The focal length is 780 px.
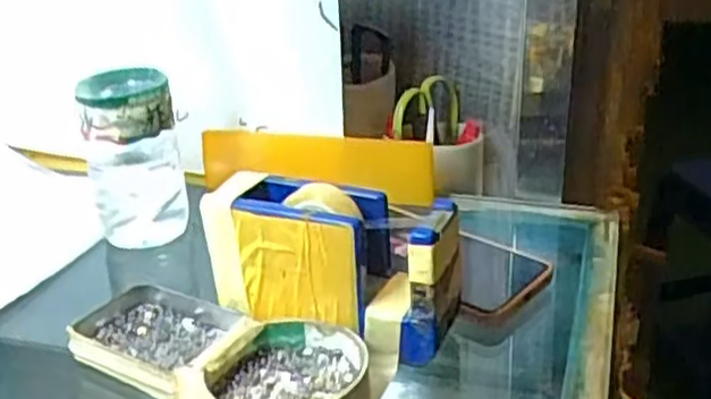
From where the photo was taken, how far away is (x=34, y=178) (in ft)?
2.29

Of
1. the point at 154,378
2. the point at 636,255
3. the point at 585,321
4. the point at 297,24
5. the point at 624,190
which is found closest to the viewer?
the point at 154,378

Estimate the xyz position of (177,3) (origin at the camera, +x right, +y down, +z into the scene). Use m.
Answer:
(-0.145, -0.160, 0.642)

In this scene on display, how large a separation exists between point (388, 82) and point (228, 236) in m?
0.28

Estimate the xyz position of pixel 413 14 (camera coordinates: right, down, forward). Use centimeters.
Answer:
(5.2, -16.5, 69.4)

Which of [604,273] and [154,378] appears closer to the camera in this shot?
[154,378]

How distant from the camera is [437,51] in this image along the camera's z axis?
0.70m

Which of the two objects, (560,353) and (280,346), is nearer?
(280,346)

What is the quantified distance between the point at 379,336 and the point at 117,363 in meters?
0.14

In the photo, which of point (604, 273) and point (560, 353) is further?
point (560, 353)

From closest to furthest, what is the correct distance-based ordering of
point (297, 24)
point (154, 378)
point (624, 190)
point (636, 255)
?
point (154, 378) → point (297, 24) → point (624, 190) → point (636, 255)

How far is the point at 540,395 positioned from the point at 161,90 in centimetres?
38.0

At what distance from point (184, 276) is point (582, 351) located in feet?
0.98

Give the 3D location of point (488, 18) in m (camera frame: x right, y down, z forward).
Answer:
(0.114, -0.155, 0.667)

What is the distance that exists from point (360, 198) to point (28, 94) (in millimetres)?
469

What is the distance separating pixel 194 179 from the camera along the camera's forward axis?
0.68m

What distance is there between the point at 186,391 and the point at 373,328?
0.10 m

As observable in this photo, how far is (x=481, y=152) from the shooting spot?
2.125 feet

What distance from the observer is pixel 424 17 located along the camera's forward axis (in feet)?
2.25

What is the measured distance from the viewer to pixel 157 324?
1.548 feet

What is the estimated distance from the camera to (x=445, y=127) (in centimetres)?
68.4

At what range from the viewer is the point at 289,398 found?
397 mm

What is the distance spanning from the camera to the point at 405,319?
1.339ft
